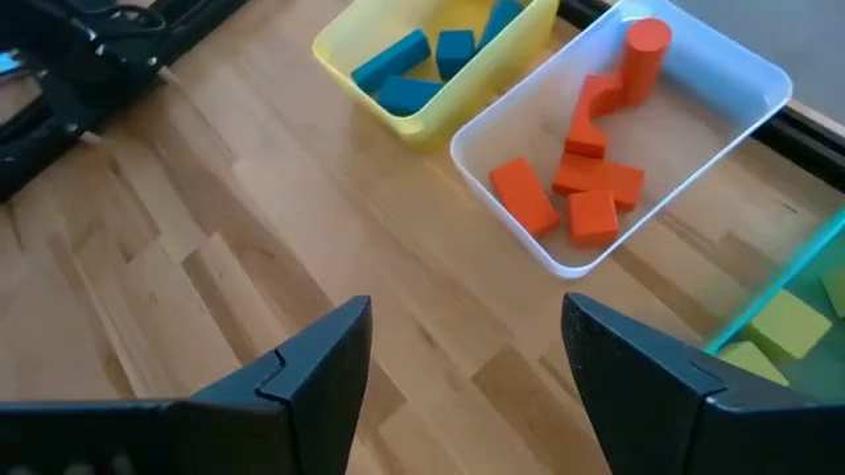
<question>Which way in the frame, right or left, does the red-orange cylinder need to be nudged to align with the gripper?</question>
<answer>left</answer>
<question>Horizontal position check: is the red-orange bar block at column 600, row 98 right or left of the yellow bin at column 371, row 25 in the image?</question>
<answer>right</answer>
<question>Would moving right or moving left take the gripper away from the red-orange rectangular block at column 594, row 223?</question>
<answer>left</answer>
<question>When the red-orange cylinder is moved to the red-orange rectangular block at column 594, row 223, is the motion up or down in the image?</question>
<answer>down</answer>
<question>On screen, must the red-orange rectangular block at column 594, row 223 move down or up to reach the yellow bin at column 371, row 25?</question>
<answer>up</answer>
